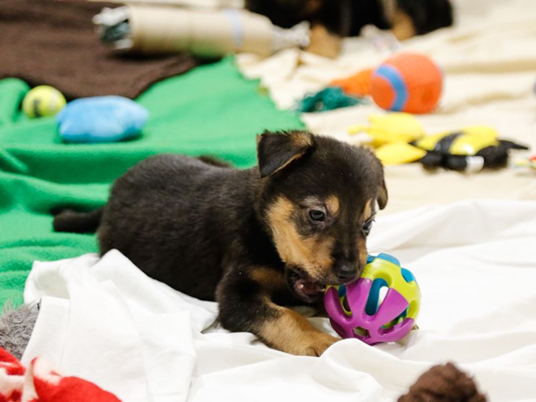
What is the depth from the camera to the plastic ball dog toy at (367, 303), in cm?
176.0
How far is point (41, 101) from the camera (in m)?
3.55
